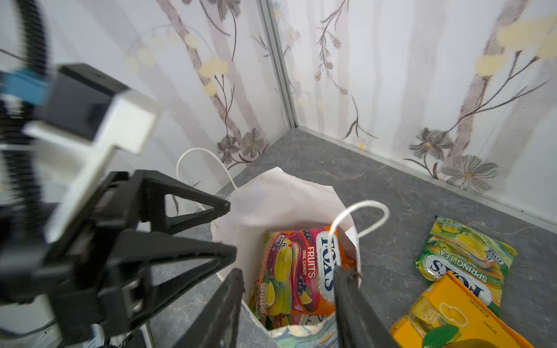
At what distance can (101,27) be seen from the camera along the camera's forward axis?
1.305ft

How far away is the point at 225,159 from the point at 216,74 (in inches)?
10.62

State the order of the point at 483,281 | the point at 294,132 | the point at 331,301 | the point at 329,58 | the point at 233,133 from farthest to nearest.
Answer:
1. the point at 294,132
2. the point at 233,133
3. the point at 329,58
4. the point at 483,281
5. the point at 331,301

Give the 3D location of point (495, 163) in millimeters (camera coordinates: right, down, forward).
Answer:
(468, -7, 439)

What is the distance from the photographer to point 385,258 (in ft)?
1.427

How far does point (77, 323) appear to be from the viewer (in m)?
0.116

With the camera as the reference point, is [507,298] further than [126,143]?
Yes

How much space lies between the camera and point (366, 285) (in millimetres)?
410

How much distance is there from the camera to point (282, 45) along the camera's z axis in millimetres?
662

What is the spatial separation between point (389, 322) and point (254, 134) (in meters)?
0.642

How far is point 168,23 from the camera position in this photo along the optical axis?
469 millimetres

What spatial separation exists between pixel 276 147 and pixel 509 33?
0.624 metres

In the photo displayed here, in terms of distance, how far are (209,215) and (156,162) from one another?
0.459 m

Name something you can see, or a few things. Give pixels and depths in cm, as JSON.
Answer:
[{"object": "red packet", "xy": [301, 271], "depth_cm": 30.3}, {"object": "green Spring Tea packet", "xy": [464, 259], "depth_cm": 36.6}]

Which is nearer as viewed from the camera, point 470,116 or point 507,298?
point 507,298

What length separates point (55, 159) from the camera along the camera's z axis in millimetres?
113

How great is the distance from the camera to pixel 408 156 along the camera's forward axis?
0.582 m

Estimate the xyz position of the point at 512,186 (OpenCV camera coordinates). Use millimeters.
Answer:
(507, 41, 439)
